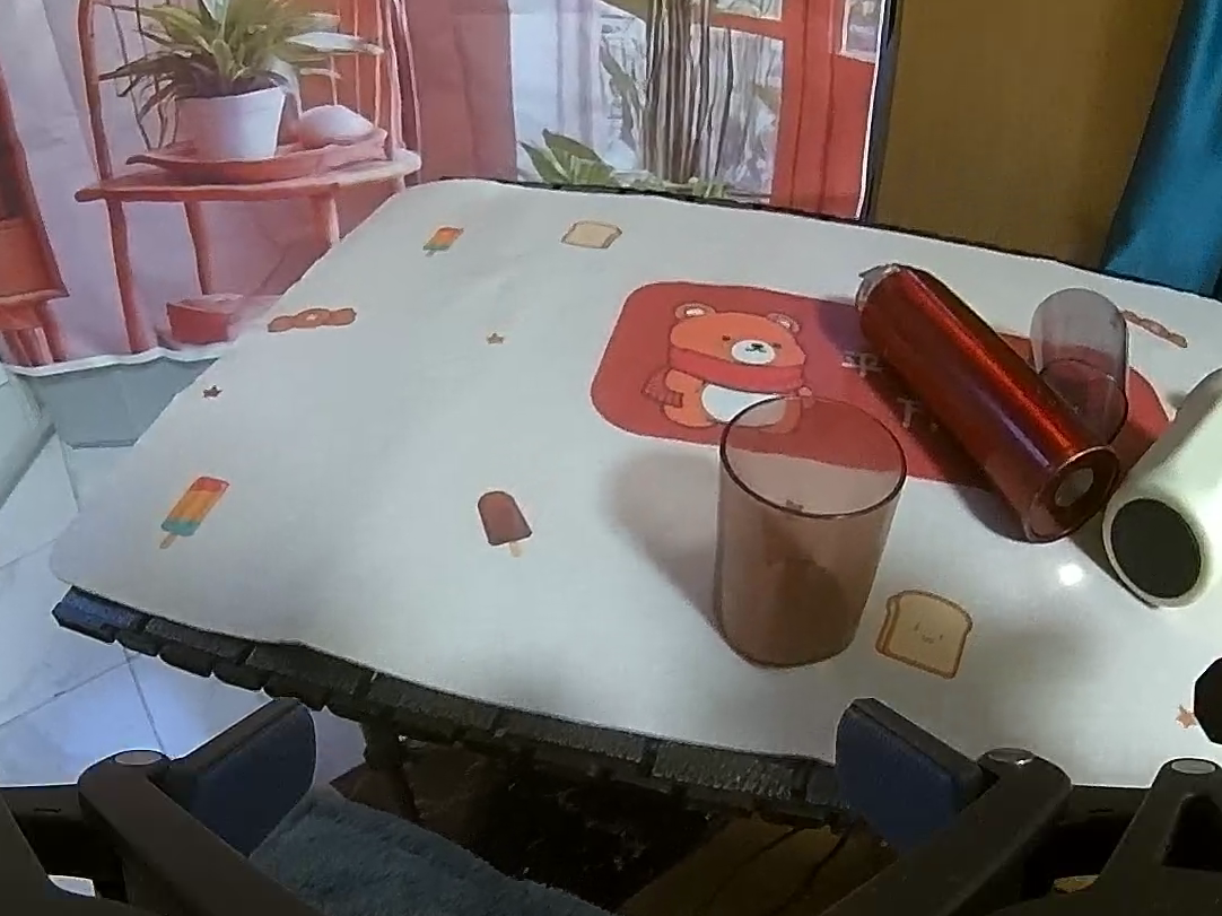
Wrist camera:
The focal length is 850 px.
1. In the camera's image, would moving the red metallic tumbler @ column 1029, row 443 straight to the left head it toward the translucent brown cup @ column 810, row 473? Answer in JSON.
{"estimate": "yes"}
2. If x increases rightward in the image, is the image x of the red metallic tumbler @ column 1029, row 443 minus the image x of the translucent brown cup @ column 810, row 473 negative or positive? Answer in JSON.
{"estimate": "positive"}
